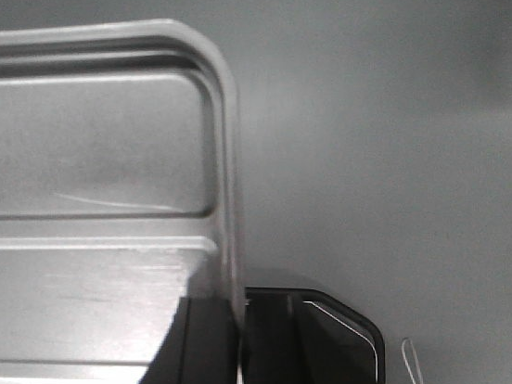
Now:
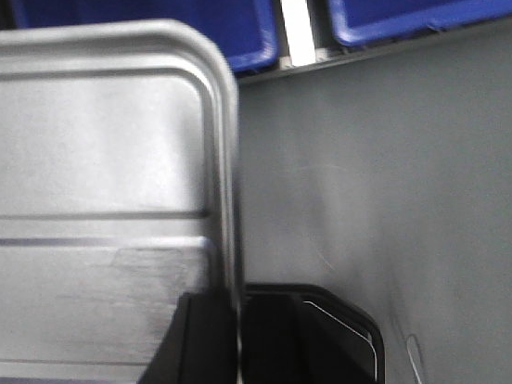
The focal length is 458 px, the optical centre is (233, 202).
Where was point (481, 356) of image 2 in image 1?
[482, 356]
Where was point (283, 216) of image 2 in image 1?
[285, 216]
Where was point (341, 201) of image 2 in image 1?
[343, 202]
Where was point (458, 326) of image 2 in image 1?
[459, 326]
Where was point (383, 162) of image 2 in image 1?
[384, 163]
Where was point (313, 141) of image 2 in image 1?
[315, 142]
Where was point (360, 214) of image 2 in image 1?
[361, 214]
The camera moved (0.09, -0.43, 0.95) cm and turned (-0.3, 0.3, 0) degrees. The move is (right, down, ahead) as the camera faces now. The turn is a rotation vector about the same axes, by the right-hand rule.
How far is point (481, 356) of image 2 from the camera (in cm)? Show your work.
In image 1: (482, 356)
Lens distortion: small
Corrected for the turn = (482, 356) rotated by (0.3, -0.3, 0) degrees = (478, 353)
Disparity in x = 478 - 481 = -3 px, too small to triangulate
Estimated depth ≈ 97.6 cm
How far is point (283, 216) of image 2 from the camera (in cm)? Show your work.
In image 1: (285, 216)
Lens distortion: small
Corrected for the turn = (285, 216) rotated by (0.3, -0.3, 0) degrees = (283, 214)
Disparity in y = 214 - 216 = -2 px, too small to triangulate
Estimated depth ≈ 99.5 cm
